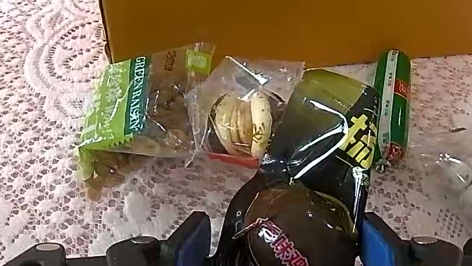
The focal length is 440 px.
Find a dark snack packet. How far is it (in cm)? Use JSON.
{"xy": [291, 227], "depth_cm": 12.8}
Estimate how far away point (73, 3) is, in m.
0.281
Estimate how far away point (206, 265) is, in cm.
12.9
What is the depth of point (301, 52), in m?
0.250
